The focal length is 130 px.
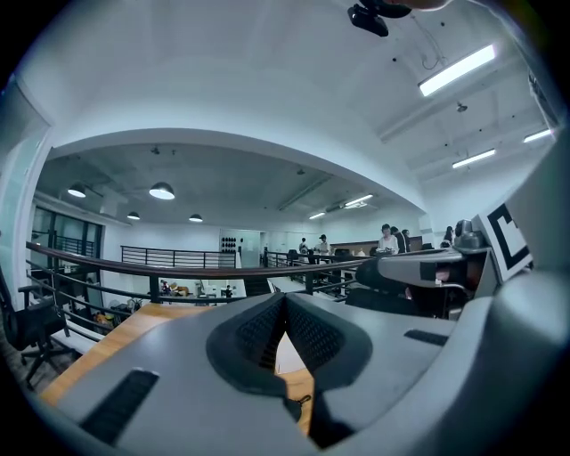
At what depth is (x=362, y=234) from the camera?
4493 mm

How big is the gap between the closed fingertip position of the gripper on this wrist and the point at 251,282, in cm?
494.4

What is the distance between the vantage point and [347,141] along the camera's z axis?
5.442 feet

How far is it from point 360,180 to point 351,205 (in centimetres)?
320.1

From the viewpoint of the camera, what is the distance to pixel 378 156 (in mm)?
1993

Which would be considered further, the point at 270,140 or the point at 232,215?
the point at 232,215

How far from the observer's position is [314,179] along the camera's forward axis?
407.3 cm

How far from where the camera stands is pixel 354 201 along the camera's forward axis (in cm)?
445.9

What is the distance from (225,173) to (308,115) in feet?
9.552

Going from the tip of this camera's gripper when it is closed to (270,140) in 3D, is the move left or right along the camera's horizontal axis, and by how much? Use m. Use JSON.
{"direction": "left", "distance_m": 0.133}

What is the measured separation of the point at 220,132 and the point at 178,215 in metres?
5.070

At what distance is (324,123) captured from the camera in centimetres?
152.1

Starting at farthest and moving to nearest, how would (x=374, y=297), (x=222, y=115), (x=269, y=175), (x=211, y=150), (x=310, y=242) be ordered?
(x=310, y=242) → (x=269, y=175) → (x=211, y=150) → (x=222, y=115) → (x=374, y=297)

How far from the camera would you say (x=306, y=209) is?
603.5 centimetres

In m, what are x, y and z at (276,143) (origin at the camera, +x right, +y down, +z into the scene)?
(-0.066, -0.806, 1.169)

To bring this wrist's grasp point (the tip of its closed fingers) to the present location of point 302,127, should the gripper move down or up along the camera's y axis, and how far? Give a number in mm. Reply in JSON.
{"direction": "up", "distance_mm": 1214}

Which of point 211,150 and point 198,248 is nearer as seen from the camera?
point 211,150

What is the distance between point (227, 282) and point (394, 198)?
5608 mm

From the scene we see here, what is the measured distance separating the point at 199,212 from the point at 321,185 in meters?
4.735

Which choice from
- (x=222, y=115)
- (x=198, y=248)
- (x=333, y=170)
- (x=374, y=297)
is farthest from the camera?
(x=198, y=248)

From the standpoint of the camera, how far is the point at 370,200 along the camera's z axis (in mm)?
4303

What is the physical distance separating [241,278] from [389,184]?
268.5 cm

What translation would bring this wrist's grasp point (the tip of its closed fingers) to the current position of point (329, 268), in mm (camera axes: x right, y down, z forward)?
(439, 349, 1142)

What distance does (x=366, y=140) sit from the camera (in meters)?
1.909

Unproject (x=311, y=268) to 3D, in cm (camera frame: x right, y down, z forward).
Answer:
(25.4, 37.4, 118.5)

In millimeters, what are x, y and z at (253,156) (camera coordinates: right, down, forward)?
(-732, -1741, 3014)

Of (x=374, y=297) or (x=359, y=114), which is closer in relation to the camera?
(x=374, y=297)
